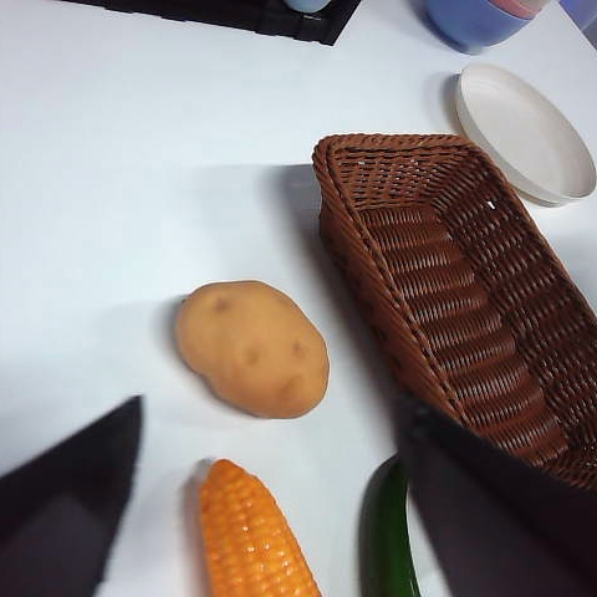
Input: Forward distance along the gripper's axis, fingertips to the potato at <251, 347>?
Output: 14.9 cm.
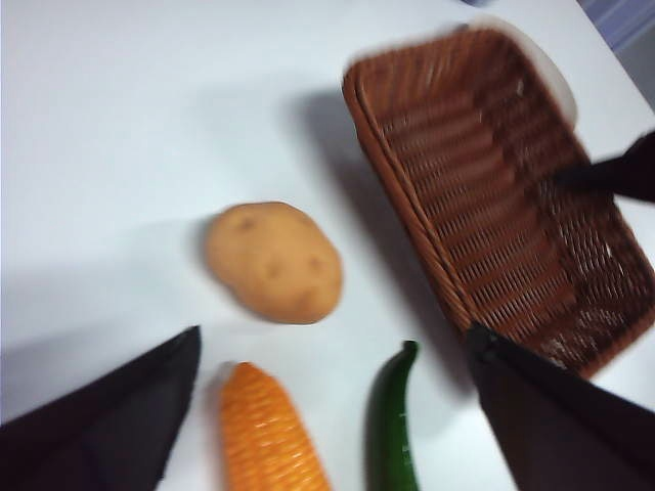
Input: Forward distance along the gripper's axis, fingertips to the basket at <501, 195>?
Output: 29.4 cm.
